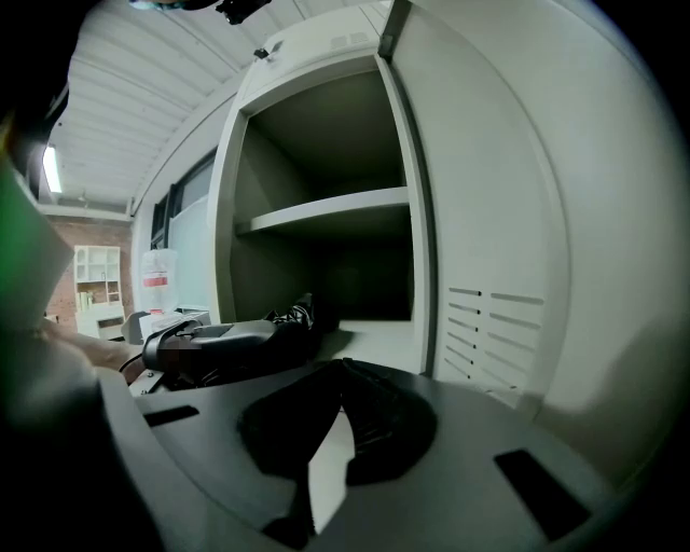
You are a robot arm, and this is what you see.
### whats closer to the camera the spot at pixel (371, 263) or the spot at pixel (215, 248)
The spot at pixel (215, 248) is nearer.

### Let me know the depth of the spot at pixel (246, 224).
I'd estimate 23.2 cm.

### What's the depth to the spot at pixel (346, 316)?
It's about 43.7 cm away.

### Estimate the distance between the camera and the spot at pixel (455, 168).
The depth is 8.6 cm.

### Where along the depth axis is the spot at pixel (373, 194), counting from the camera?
The camera is 17.7 cm from the spot at pixel (373, 194).

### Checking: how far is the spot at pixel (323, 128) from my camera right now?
That's 27.0 cm.

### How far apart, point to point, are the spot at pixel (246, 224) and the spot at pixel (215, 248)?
About 6.7 cm, straight-line.

